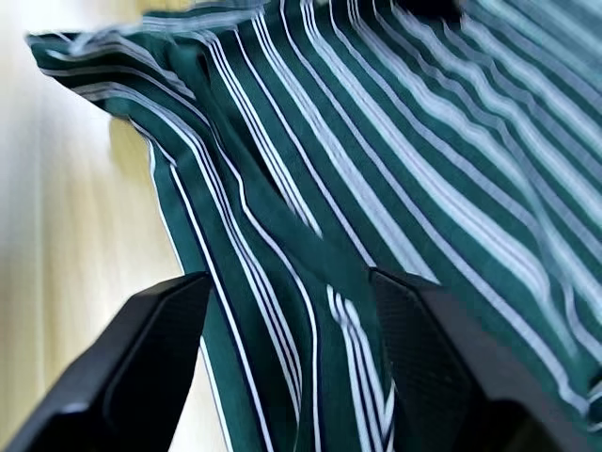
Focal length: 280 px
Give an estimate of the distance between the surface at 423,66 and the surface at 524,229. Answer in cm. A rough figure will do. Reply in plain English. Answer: Just about 13 cm.
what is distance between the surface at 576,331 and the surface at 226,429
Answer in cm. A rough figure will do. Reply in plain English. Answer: My estimate is 15 cm.
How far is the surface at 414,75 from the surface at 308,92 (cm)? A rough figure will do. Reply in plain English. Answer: Close to 7 cm.
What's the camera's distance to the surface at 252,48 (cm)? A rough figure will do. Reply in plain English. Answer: 21 cm.
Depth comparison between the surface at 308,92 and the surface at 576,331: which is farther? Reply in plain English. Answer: The surface at 308,92 is farther.
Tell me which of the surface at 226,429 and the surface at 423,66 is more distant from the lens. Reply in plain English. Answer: the surface at 423,66
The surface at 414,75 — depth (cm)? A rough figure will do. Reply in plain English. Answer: Roughly 19 cm.
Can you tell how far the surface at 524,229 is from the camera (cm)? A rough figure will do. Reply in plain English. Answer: It's about 14 cm away.
